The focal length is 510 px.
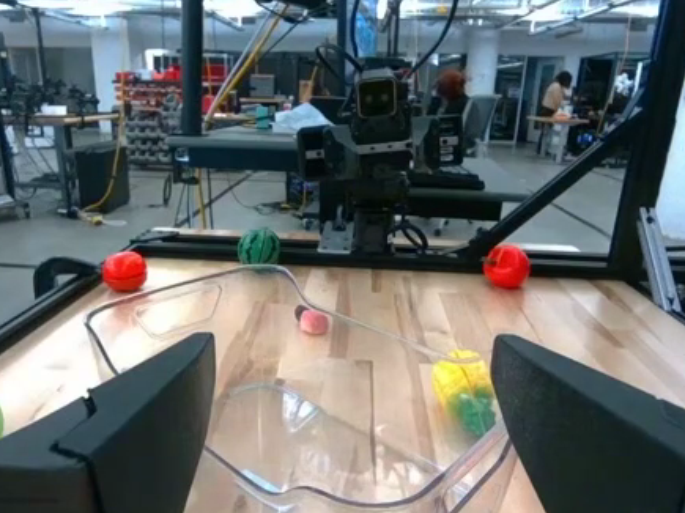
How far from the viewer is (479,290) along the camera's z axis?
26.53 inches

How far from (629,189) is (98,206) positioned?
3.664m

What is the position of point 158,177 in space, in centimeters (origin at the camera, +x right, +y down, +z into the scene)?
(-164.0, -70.6, 443.8)

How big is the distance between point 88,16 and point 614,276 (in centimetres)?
469.7

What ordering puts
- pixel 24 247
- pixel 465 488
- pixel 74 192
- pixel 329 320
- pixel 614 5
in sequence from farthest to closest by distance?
pixel 614 5 > pixel 74 192 > pixel 24 247 > pixel 329 320 > pixel 465 488

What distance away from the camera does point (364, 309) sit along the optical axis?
60.9 centimetres

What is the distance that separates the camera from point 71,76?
4.310 meters

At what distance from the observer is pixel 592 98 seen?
13.885 ft

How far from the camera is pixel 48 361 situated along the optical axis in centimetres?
46.7

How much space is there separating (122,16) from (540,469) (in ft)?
16.379

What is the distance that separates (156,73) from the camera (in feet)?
13.622

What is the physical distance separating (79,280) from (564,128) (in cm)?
424.8

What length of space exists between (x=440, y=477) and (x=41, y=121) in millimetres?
4060

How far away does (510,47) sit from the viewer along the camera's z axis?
424.2 cm

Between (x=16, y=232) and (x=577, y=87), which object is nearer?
(x=16, y=232)

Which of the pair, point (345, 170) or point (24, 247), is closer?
point (345, 170)

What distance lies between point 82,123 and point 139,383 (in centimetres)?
413.9

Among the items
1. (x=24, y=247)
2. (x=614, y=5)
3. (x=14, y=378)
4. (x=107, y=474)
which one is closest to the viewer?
(x=107, y=474)

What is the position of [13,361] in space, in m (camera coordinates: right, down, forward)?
(-0.316, 0.100, 0.464)

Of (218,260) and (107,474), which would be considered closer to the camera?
(107,474)

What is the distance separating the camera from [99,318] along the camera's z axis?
0.558 meters

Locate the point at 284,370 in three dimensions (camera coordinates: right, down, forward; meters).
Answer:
(-0.055, 0.107, 0.474)

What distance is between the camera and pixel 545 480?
8.9 centimetres
